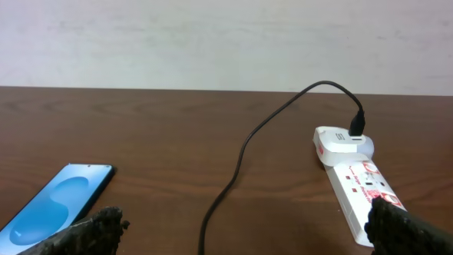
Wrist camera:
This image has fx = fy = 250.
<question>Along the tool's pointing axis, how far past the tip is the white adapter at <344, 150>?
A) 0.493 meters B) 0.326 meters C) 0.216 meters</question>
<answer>C</answer>
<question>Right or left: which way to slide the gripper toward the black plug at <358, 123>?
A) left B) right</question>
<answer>B</answer>
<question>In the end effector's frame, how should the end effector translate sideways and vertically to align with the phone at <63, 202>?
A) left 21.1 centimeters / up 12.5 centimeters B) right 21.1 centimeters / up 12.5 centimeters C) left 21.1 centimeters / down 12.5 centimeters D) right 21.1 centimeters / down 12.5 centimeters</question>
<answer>C</answer>
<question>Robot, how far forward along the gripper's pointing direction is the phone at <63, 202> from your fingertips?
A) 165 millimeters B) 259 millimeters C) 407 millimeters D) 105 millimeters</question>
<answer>A</answer>
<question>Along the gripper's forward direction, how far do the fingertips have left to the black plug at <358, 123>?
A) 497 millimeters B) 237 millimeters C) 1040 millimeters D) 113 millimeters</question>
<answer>B</answer>
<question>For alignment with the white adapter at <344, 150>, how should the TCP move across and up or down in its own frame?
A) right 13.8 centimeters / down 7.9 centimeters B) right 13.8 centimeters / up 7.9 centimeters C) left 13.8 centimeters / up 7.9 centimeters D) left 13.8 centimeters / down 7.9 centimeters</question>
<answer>A</answer>
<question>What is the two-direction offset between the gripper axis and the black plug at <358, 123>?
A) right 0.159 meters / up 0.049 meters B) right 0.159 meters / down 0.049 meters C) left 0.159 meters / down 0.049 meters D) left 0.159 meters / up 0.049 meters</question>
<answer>B</answer>
